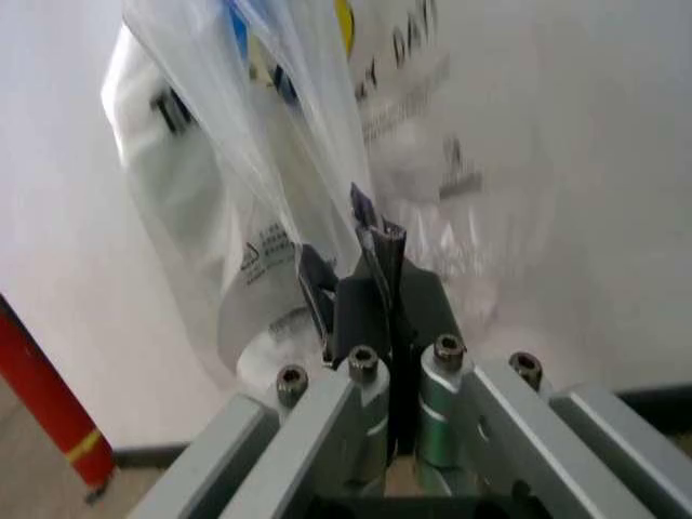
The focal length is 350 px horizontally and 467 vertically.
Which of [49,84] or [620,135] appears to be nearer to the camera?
[620,135]

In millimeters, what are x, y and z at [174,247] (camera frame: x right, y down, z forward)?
(-190, -13, 394)

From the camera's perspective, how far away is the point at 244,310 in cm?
41.2

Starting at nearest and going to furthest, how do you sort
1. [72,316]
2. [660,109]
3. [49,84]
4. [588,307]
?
[660,109] < [588,307] < [49,84] < [72,316]

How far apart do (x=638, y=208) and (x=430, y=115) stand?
19.9 cm

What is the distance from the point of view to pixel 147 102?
1.141ft

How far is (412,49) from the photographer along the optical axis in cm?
31.7

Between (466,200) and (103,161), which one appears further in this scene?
(103,161)

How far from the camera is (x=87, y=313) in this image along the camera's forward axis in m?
0.66

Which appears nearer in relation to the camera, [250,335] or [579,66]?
[579,66]

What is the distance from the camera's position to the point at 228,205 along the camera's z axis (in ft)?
1.25

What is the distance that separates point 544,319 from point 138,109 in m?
0.46

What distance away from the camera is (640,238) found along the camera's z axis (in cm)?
32.6

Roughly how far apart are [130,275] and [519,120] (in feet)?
1.91

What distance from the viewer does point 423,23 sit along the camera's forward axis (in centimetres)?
31.2

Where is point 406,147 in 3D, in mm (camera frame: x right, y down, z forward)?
(59, -82, 335)

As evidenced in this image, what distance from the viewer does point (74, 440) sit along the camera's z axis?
847 millimetres

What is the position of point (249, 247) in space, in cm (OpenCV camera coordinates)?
(-10.5, -1.3, 39.0)

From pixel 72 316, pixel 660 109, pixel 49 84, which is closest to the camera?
pixel 660 109

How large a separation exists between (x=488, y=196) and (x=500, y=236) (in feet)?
0.12

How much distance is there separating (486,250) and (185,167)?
32.2cm

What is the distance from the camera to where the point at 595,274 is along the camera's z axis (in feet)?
1.15

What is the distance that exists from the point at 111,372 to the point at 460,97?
75.5 centimetres
